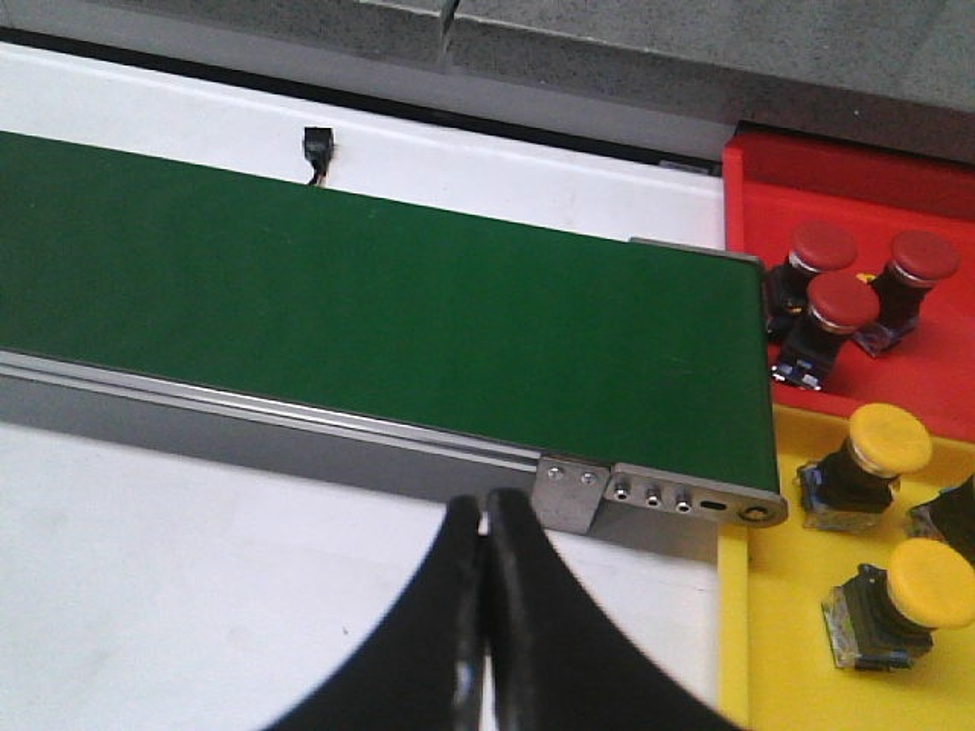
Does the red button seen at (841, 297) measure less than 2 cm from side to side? No.
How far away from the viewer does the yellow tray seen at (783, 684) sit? About 35.3 cm.
